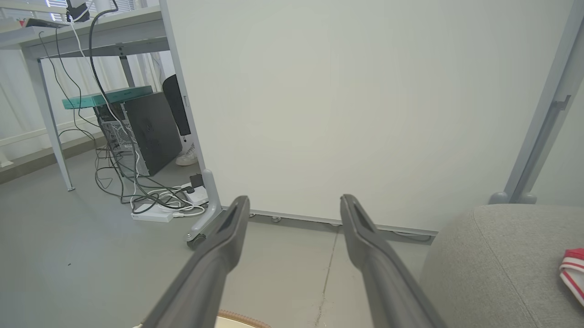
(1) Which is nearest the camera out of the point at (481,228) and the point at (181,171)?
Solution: the point at (481,228)
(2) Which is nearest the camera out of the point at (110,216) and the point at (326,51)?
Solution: the point at (326,51)
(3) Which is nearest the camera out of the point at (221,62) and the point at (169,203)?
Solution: the point at (221,62)
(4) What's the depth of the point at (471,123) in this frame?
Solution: 54.9 cm
